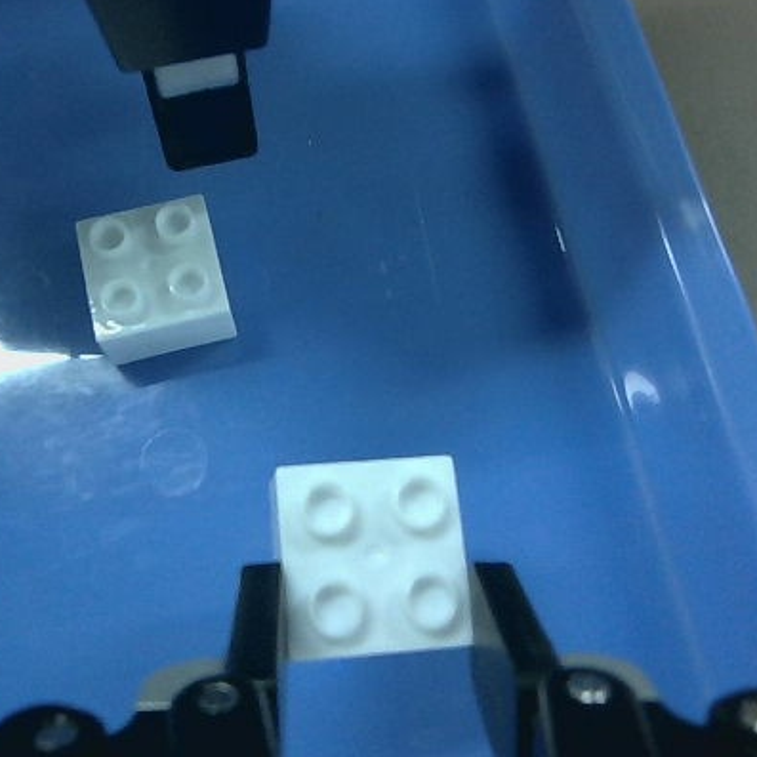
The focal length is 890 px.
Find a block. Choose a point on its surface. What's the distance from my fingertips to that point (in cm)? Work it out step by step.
Where the fingertips would meet: pixel (376, 618), depth ≈ 16.0 cm
Block: pixel (372, 555), depth ≈ 15.1 cm
Forward = object depth − fingertip depth = 15.1 − 16.0 = -0.9 cm
Right of the fingertips ≈ -0.1 cm
Down from the fingertips ≈ -1.4 cm
Total distance = √(forward² + right² + down²) = √((-0.9)² + (-0.1)² + (-1.4)²) = 1.7 cm
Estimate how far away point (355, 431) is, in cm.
21.6
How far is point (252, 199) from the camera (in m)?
0.239
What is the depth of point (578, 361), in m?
0.222
